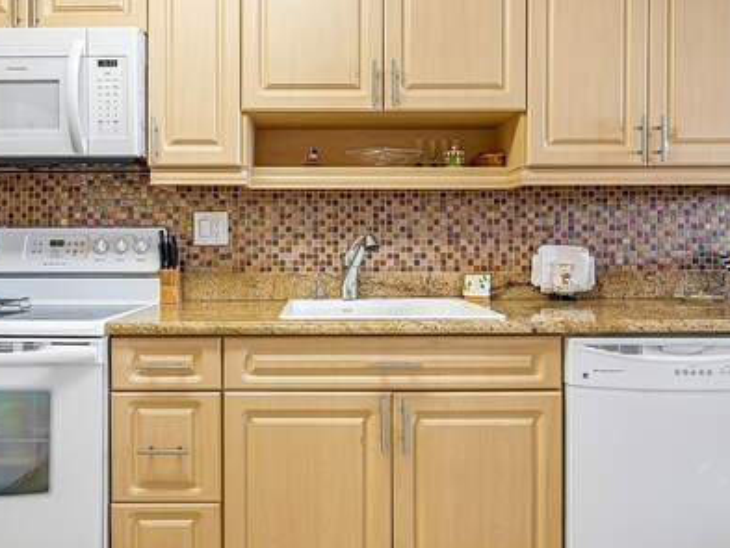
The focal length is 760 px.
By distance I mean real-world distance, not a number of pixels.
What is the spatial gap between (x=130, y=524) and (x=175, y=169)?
996mm

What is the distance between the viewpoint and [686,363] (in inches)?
76.6

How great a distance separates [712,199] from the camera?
2.64 meters

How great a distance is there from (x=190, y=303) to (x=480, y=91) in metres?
1.11

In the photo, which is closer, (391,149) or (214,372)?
(214,372)

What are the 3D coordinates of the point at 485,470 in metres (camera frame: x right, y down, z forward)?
(0.30, 0.50, 1.94)

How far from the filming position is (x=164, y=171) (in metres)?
2.19

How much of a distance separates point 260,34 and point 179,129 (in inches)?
14.2

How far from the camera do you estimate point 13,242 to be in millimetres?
2382

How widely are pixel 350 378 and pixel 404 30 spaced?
102 centimetres

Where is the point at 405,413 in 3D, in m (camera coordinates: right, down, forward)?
(0.10, 0.35, 1.91)

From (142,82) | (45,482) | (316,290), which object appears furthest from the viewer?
(316,290)

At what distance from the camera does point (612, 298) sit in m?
2.57

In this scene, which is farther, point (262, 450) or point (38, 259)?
point (38, 259)

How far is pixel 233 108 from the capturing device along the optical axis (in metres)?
2.18

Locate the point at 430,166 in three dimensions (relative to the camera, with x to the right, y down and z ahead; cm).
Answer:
(21, -35, 249)

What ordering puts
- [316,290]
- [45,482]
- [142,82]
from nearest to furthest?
1. [45,482]
2. [142,82]
3. [316,290]

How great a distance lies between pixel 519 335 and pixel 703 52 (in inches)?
40.5

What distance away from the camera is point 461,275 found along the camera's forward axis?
2.56 metres

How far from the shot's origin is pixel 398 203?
2.54 metres

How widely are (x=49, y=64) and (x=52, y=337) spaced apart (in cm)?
81

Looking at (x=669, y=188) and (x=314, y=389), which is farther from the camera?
(x=669, y=188)

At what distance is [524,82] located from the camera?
2.22 meters
